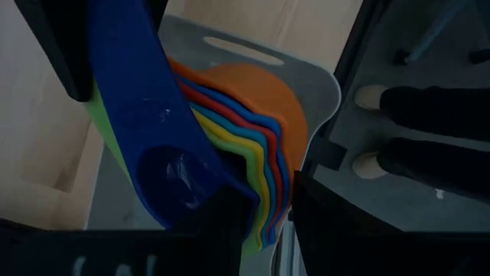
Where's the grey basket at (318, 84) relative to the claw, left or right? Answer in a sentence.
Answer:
To grasp the grey basket at (318, 84), the jaws have to slide right.
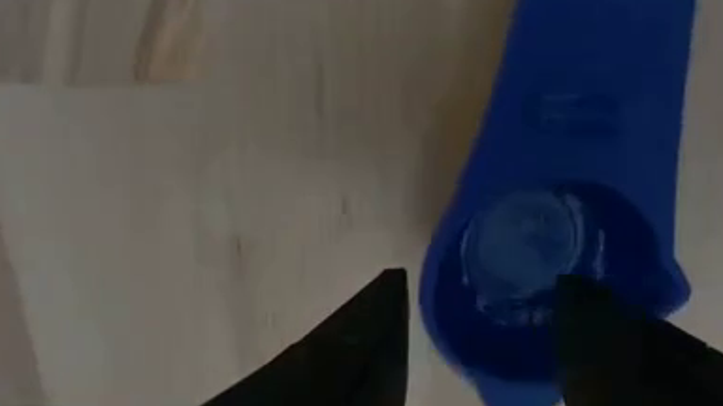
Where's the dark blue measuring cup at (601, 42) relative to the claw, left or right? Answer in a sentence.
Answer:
To grasp the dark blue measuring cup at (601, 42), the jaws have to slide right.
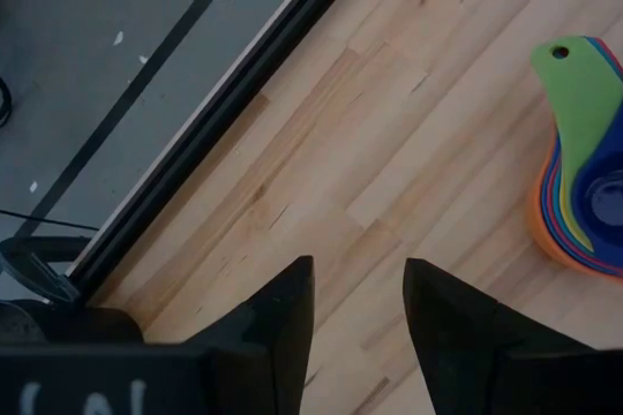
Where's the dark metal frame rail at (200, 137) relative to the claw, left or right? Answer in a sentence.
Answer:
To grasp the dark metal frame rail at (200, 137), the jaws have to slide left.
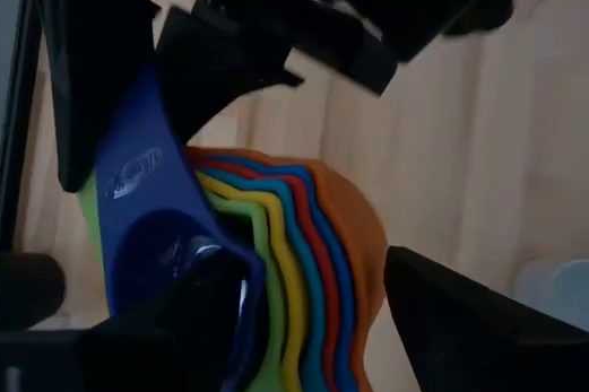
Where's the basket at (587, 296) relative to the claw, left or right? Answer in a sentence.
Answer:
To grasp the basket at (587, 296), the jaws have to slide right.
